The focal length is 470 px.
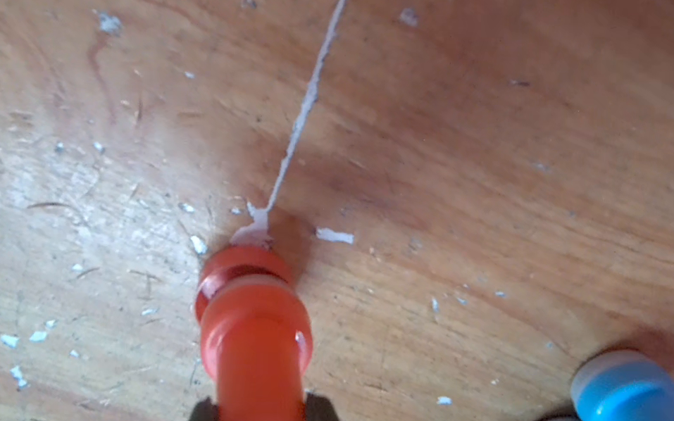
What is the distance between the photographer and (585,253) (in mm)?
139

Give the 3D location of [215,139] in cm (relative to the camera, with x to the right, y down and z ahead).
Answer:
(-2.9, -1.5, 10.5)

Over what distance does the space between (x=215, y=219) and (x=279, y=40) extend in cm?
4.4

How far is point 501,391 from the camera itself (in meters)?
0.161

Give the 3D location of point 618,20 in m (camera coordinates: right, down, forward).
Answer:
(0.059, -0.038, 0.108)

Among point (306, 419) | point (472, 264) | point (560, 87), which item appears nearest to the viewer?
point (306, 419)

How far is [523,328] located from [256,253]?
8.1cm

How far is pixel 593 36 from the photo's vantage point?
0.357ft

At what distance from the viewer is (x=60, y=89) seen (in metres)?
0.094

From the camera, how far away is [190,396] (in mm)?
144

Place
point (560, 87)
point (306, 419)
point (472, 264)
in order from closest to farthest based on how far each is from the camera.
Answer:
1. point (306, 419)
2. point (560, 87)
3. point (472, 264)

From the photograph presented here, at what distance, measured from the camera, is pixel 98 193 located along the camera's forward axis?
0.107m

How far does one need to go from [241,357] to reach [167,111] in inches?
2.02

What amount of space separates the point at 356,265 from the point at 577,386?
0.080 m

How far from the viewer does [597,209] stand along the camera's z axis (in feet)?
0.433

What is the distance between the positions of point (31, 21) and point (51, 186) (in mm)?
36

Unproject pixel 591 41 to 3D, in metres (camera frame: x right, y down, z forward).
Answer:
(0.054, -0.035, 0.109)

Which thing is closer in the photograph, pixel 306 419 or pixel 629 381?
pixel 306 419

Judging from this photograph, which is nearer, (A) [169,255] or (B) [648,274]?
(A) [169,255]

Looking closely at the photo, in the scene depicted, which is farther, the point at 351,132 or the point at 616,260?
the point at 616,260

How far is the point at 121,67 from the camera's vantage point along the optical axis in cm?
9.4

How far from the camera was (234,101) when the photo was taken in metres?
0.102

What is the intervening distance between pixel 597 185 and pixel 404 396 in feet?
0.256
